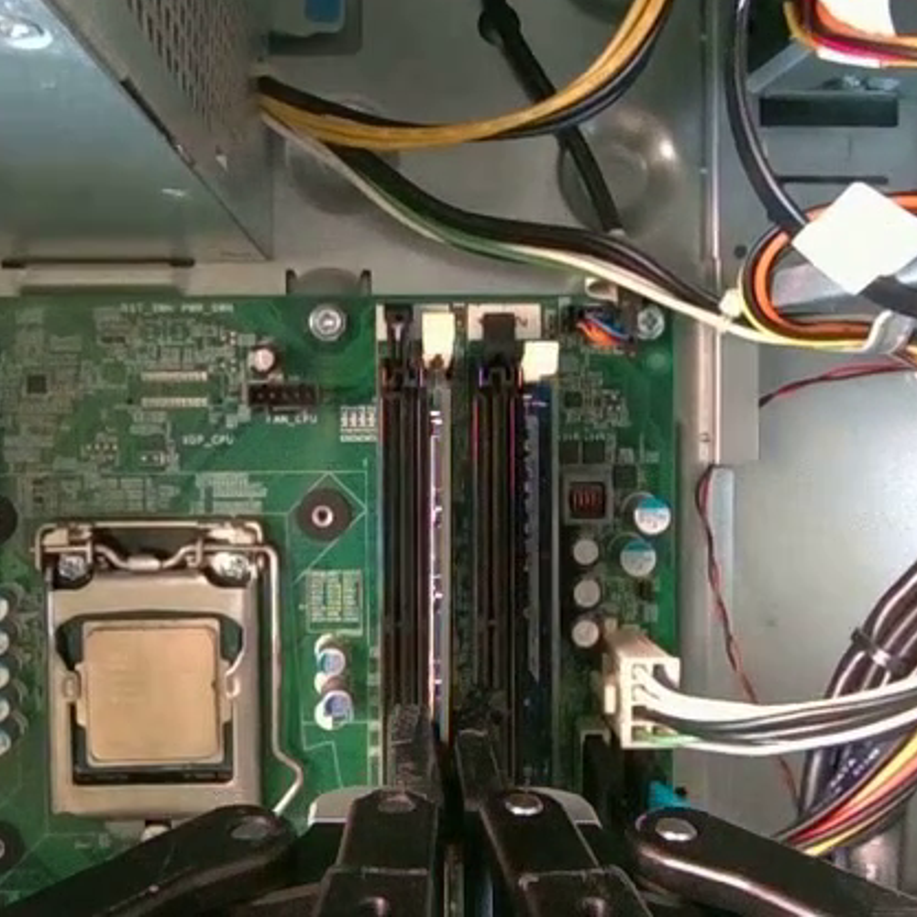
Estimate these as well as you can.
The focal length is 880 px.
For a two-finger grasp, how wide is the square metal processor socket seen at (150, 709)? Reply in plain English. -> The square metal processor socket seen at (150, 709): about 31 millimetres.
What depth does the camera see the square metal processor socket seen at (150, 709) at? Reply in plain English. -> About 192 millimetres from the camera.
